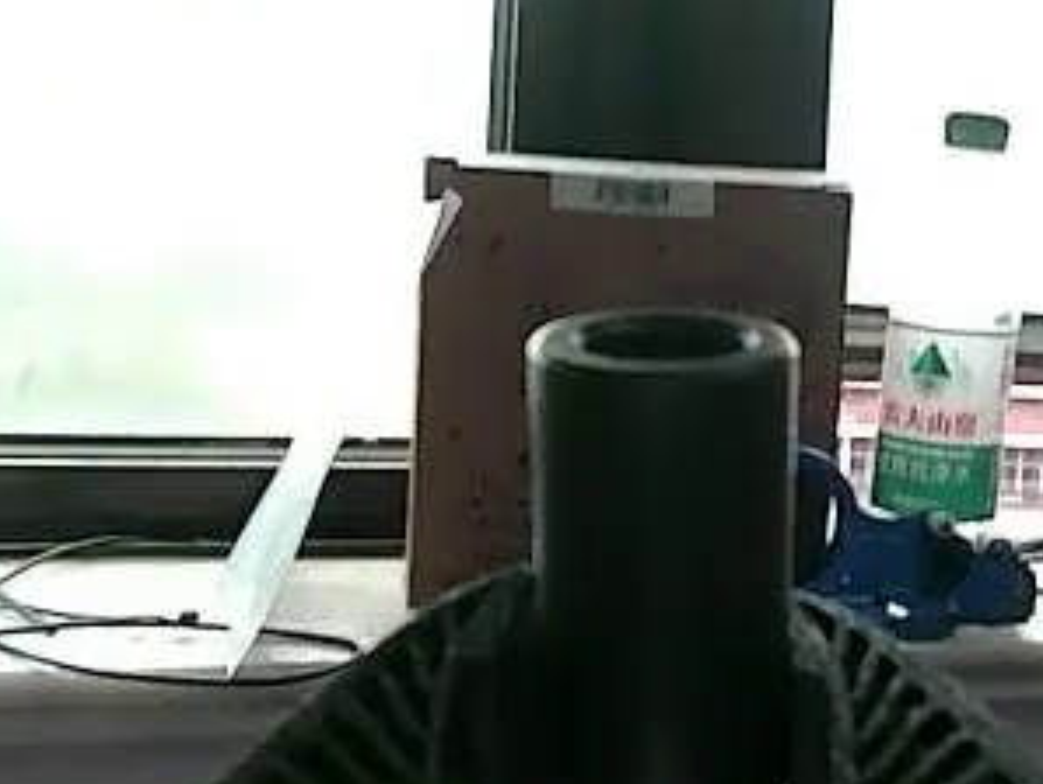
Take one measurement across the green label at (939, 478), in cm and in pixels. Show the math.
True size ~ 5.7 cm
Endpoints: (876, 472), (995, 484)
Size in pixels = sqrt((995 - 876)**2 + (484 - 472)**2) = 120 px
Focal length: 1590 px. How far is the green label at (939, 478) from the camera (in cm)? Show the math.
Distance from the camera = focal length * true size / size in pixels = 1590 * 5.7 / 120 = 75.5 cm
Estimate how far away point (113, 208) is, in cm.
77.0
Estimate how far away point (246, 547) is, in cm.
68.1
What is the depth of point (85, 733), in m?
0.601
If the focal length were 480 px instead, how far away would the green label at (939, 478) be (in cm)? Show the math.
Distance from the camera = focal length * true size / size in pixels = 480 * 5.7 / 120 = 22.8 cm
